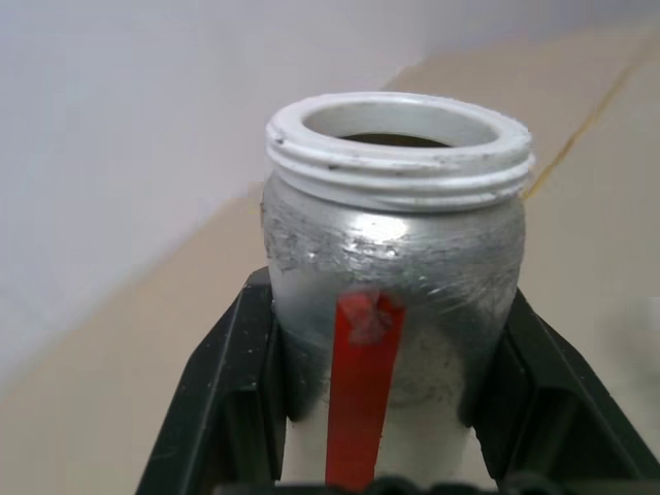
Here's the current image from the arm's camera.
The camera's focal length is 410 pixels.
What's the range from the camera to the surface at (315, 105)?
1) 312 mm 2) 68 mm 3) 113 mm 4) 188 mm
2
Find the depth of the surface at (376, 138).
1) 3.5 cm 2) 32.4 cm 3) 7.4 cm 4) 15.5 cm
3
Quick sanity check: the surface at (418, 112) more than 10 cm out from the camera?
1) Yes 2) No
2
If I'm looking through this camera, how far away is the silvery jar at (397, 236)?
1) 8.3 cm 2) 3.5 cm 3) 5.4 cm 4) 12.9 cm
3
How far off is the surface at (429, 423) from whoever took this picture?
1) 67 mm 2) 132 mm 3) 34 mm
1
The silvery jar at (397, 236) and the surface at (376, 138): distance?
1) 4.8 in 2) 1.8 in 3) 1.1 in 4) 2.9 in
3
